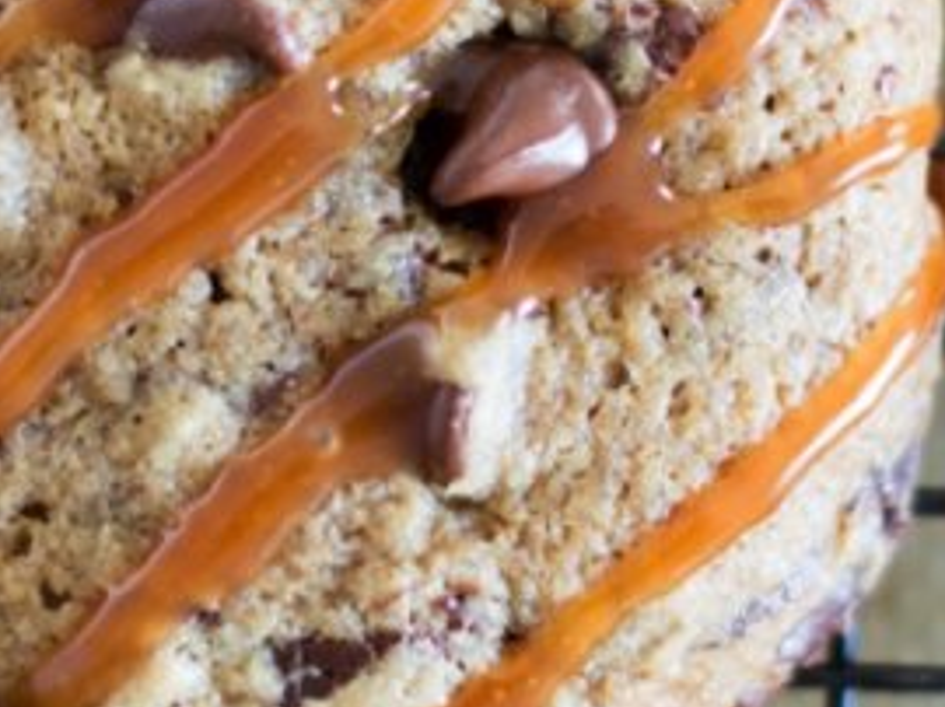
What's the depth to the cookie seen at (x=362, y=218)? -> The camera is 0.23 m from the cookie seen at (x=362, y=218).
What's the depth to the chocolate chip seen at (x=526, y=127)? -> The camera is 0.22 m from the chocolate chip seen at (x=526, y=127).
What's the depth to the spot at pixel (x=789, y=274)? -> The camera is 0.23 m from the spot at pixel (x=789, y=274).
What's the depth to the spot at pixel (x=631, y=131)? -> The camera is 0.23 m from the spot at pixel (x=631, y=131).
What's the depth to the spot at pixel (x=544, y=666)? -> The camera is 0.23 m from the spot at pixel (x=544, y=666).
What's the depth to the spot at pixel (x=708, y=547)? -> The camera is 0.23 m from the spot at pixel (x=708, y=547).
